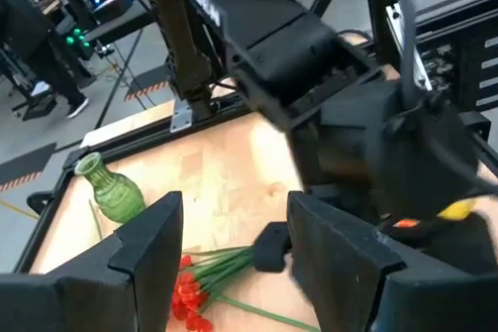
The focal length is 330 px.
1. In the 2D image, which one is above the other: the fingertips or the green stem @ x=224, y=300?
The fingertips
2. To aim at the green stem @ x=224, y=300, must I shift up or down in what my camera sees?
Down
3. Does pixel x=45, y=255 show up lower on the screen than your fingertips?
Yes
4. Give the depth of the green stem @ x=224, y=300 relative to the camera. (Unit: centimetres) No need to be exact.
Approximately 40 cm
